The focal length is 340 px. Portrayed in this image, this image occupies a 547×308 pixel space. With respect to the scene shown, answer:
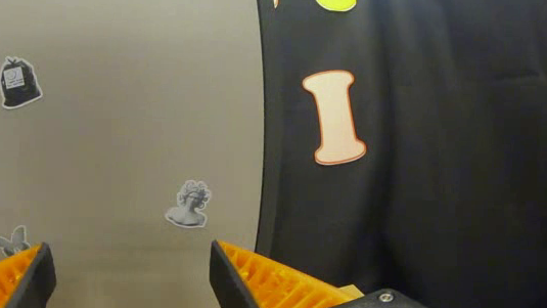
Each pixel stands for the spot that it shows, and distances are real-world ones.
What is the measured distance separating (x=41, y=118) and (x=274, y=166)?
0.216 m

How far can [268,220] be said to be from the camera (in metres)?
0.315

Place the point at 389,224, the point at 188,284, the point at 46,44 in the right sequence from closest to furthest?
the point at 46,44 → the point at 188,284 → the point at 389,224

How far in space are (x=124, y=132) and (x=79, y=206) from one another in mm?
89

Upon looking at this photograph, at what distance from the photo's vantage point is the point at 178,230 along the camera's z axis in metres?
0.290

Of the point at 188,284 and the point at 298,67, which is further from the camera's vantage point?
the point at 298,67

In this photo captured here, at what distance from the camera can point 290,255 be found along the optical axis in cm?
121.9

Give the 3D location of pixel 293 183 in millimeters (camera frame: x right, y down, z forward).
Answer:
(78, 120, 1193)

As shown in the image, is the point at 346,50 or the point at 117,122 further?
the point at 346,50

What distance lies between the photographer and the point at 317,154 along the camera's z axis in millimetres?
1182

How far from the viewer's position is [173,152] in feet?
0.896

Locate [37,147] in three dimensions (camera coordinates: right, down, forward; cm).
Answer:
(-20.2, 0.0, 23.2)

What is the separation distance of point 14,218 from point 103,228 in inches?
3.54

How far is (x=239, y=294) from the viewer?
12.0 centimetres

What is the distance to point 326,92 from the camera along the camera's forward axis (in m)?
1.153

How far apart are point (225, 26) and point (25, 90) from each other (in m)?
0.193

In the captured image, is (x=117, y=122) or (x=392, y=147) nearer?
(x=117, y=122)

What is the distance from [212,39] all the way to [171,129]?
0.096 meters

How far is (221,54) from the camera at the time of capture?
10.62 inches

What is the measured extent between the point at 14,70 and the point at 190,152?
182 millimetres

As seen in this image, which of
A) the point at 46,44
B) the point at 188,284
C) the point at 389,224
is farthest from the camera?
the point at 389,224

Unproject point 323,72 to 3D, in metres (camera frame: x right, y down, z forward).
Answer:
(0.193, -0.314, 1.149)

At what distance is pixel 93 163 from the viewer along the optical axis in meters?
0.252
